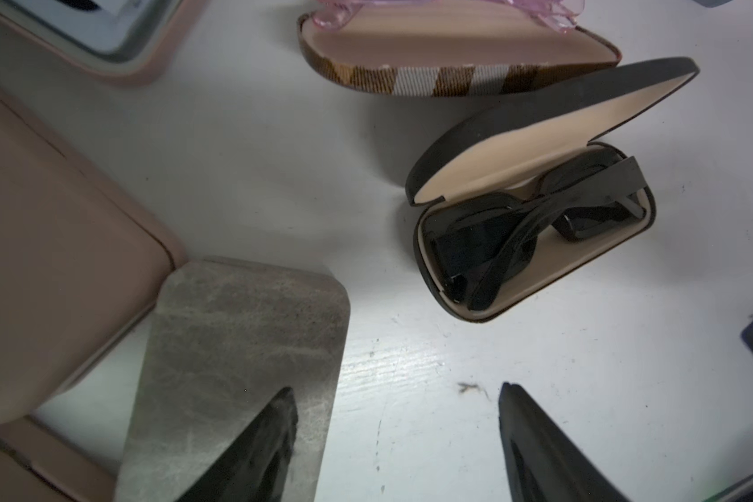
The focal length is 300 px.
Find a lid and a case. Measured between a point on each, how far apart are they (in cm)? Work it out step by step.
Lid: at (502, 146), depth ≈ 12.1 cm
Case: at (448, 47), depth ≈ 12.5 cm
Offset across the image ≈ 4.5 cm
Depth offset = 12.5 − 12.1 = 0.4 cm
Distance = √(offset across the image² + depth offset²) = √(4.5² + 0.4²) = 4.5 cm
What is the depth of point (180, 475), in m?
0.105
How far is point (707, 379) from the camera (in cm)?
26.9
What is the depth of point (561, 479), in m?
0.064
